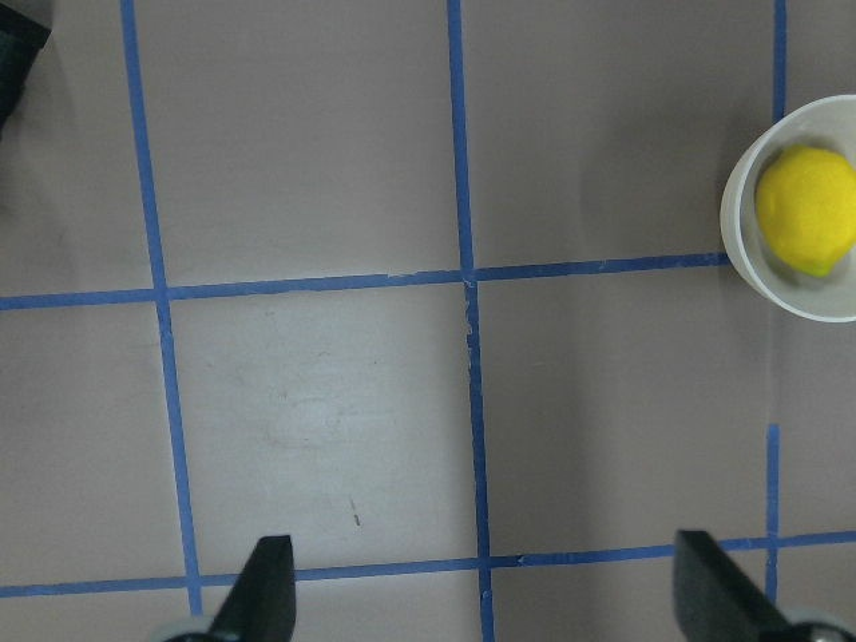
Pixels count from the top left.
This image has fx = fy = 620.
- TCP lateral offset to the yellow lemon at column 807, row 190 (centimetres; count right as positive): 24
- fingers to the yellow lemon at column 807, row 190 forward along the gripper's axis (centimetres): 28
